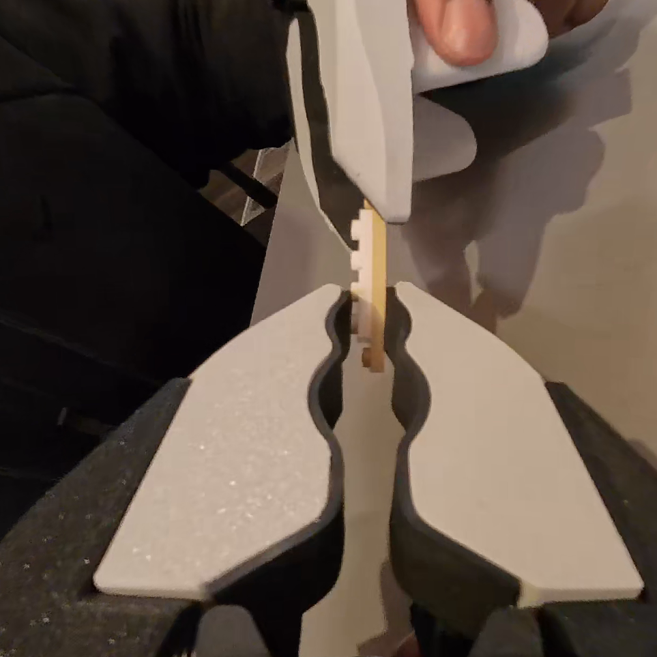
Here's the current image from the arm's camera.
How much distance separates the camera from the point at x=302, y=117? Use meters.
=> 0.174 meters
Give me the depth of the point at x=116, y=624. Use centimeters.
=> 6.1 centimeters
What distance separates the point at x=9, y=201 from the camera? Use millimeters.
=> 264 millimeters
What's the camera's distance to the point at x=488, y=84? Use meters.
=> 0.243 meters
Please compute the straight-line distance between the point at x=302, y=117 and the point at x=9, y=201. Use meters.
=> 0.164 meters
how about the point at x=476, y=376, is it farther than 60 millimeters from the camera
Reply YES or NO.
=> YES
